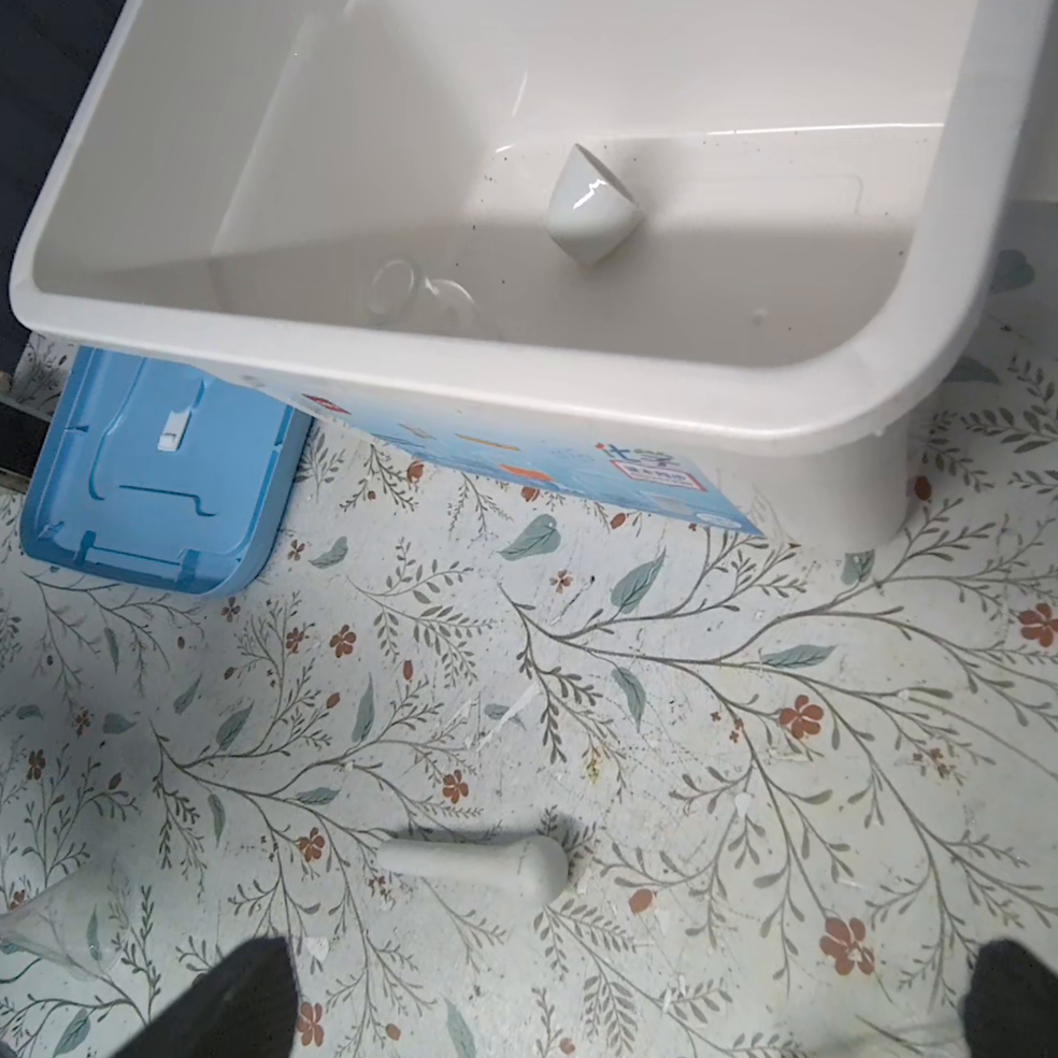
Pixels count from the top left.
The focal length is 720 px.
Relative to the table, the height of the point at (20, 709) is 0.0 centimeters.
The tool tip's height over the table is 19.2 centimeters.
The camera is 28.8 centimeters above the table.
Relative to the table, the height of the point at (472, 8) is 8.5 centimeters.
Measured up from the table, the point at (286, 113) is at 12.0 centimeters.
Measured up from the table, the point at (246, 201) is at 11.8 centimeters.
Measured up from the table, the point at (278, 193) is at 11.1 centimeters.
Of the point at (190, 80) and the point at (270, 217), the point at (270, 217) is lower.
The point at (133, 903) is 0.0 centimeters above the table.
